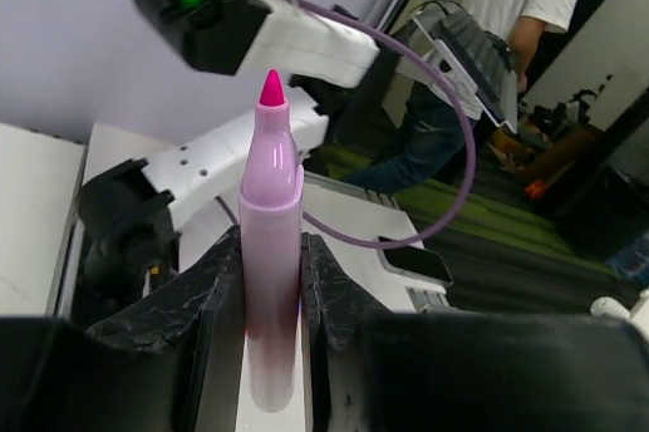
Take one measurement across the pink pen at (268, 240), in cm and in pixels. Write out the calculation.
Actual span ≈ 1.3 cm
Opposite edges: (242, 240), (299, 242)
Span in the image = √((299 − 242)² + (242 − 240)²) = 57 px
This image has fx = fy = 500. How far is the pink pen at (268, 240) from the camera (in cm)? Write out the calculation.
Distance = focal length × actual span / span in the image = 500 × 1.3 / 57 = 11.4 cm
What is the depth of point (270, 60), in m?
0.396
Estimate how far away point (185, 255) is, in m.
0.620
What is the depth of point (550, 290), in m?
2.992
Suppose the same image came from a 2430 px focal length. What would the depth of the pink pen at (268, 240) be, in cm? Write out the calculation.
Distance = focal length × actual span / span in the image = 2430 × 1.3 / 57 = 55.4 cm
